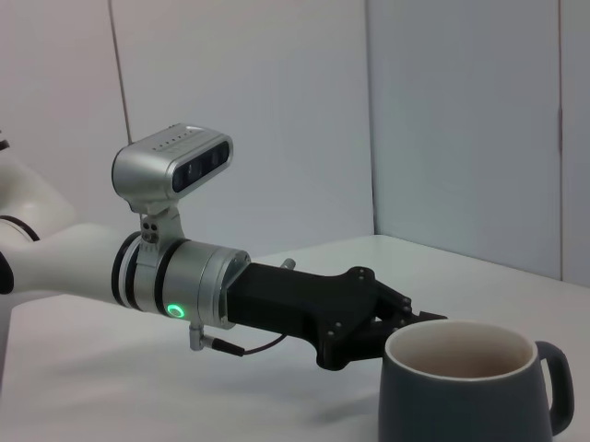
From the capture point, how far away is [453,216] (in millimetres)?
816

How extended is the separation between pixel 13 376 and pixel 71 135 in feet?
1.157

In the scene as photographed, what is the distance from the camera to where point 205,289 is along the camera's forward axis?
0.392 m

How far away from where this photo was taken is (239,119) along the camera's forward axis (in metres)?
0.854

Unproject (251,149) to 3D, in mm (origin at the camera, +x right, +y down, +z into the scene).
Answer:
(-78, -114, 872)

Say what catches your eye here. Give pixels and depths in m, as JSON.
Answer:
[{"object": "cup", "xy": [469, 388], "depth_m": 0.268}]

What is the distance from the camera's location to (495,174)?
726mm

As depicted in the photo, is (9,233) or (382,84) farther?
(382,84)

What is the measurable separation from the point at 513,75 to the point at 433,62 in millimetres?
148

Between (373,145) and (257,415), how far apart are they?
25.13 inches

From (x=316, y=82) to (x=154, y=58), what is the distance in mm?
258

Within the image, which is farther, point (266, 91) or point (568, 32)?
point (266, 91)

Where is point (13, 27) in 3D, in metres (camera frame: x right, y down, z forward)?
(-0.360, -0.245, 0.704)

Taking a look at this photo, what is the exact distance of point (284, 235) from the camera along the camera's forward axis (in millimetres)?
926

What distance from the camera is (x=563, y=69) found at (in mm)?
610

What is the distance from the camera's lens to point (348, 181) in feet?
3.165

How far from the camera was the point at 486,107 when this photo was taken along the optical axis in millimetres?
721

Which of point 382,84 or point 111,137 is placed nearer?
point 111,137
